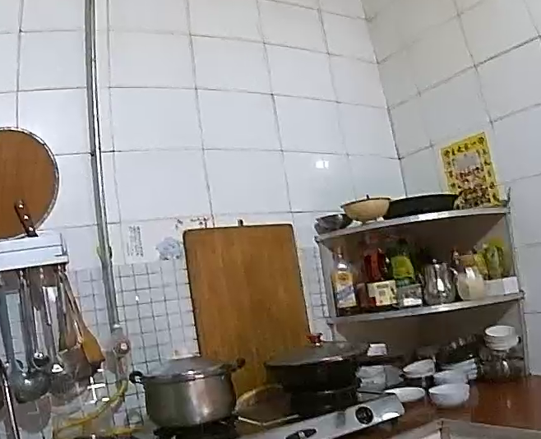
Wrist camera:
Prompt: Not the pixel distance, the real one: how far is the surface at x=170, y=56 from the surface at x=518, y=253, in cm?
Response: 151.6 cm

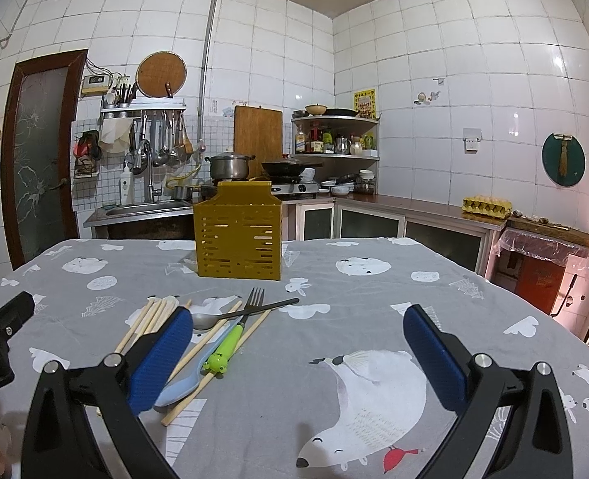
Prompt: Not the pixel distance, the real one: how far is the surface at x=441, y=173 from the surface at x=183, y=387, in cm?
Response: 196.2 cm

